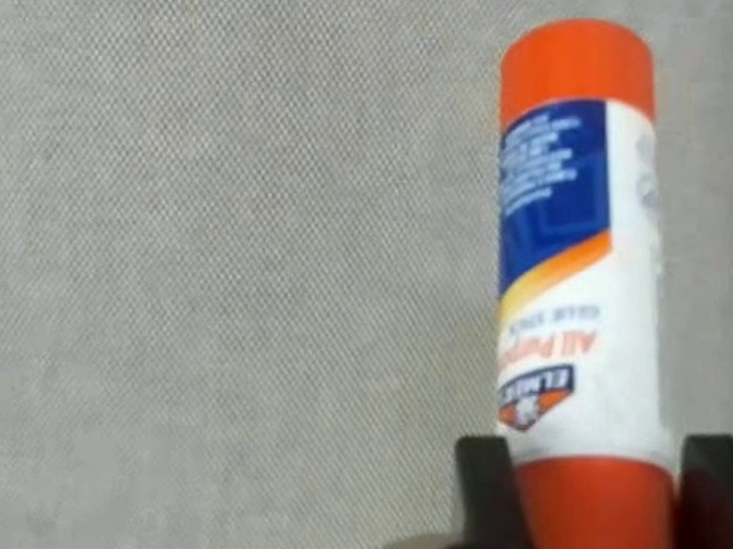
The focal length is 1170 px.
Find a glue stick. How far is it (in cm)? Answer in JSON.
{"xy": [581, 233], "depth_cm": 17.2}
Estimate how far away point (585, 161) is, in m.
0.176
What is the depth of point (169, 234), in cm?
26.3
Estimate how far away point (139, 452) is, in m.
0.277
